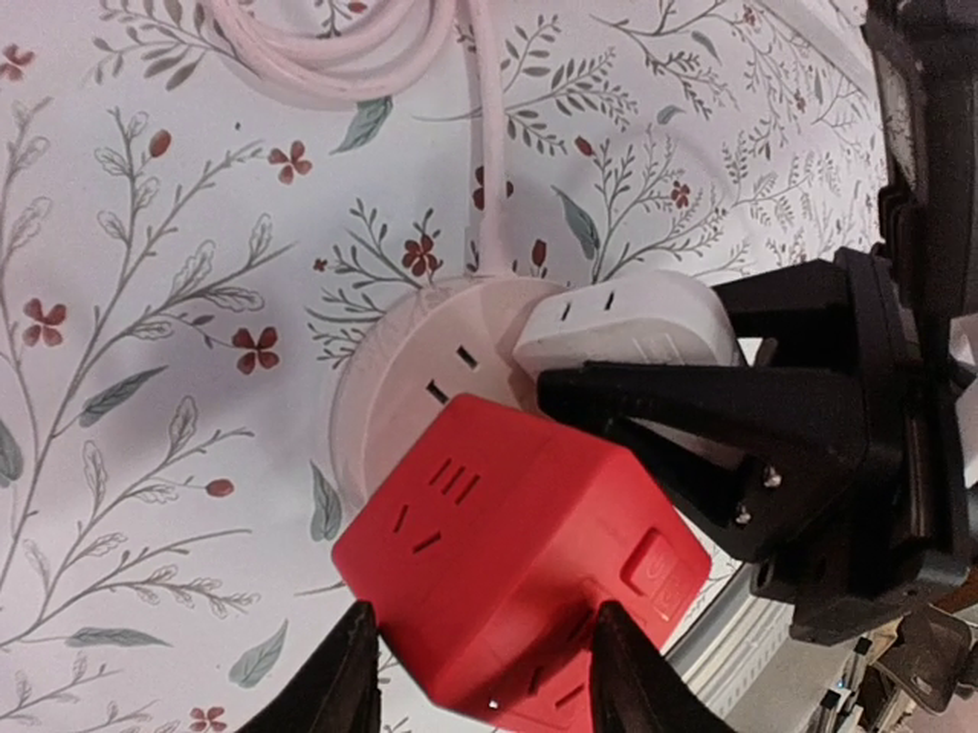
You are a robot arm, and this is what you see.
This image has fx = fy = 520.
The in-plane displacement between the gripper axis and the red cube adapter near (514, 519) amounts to 0.5 cm right and 2.1 cm up.
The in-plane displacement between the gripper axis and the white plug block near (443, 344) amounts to 1.1 cm left and 3.3 cm up.
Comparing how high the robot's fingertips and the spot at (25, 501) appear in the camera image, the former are lower.
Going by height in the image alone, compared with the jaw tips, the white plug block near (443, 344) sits higher.
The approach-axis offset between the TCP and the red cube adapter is 1.0 cm.
